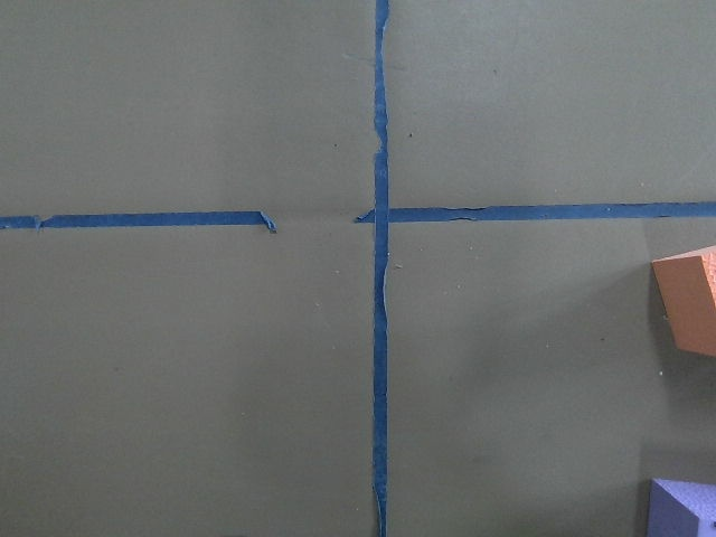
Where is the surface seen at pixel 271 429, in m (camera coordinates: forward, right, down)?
(0.374, -0.064, 0.117)

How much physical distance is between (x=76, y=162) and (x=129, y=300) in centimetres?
11.5

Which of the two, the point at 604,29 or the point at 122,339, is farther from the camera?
the point at 122,339

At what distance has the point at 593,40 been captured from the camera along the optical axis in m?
0.356

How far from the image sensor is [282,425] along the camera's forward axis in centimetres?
37.3

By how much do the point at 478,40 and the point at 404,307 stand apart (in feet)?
0.640

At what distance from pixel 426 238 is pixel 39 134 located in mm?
312

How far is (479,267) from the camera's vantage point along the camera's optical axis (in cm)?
36.0

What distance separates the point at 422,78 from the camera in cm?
36.9

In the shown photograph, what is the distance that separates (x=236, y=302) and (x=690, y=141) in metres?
0.333

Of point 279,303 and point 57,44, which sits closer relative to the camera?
point 279,303

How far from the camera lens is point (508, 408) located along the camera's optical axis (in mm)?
355

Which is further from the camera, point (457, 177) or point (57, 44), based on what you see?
point (57, 44)

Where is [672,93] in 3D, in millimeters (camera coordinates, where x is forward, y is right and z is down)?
(348, 212, -117)

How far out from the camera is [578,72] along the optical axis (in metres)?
0.356

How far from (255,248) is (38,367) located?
195 millimetres

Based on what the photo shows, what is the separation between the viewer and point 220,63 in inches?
15.26

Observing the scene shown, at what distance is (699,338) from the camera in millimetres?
308

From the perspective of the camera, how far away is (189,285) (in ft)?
1.263

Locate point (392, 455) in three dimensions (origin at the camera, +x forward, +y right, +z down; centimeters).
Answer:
(36.3, 2.3, 13.3)

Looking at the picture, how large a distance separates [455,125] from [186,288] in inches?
9.02
